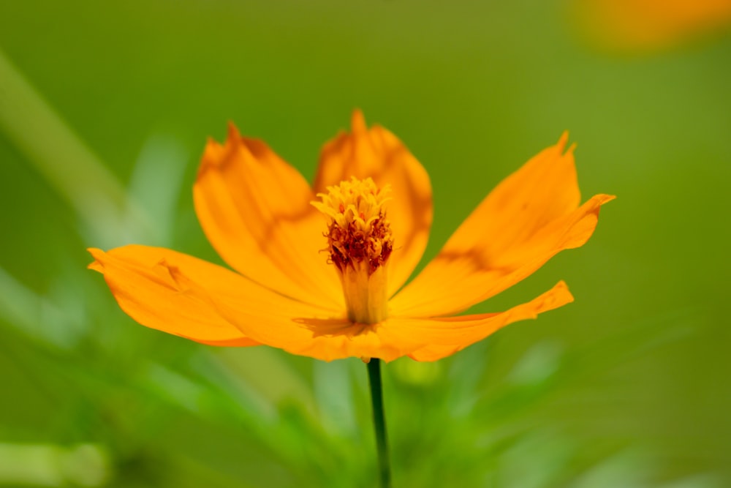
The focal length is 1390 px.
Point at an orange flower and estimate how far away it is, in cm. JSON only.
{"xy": [352, 257], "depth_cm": 15.5}
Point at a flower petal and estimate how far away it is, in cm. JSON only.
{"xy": [186, 293], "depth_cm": 13.4}
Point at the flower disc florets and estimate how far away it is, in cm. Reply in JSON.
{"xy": [357, 224], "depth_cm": 15.7}
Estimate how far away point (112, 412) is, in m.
0.179
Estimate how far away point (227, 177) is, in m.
0.162
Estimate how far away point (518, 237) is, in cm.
15.1
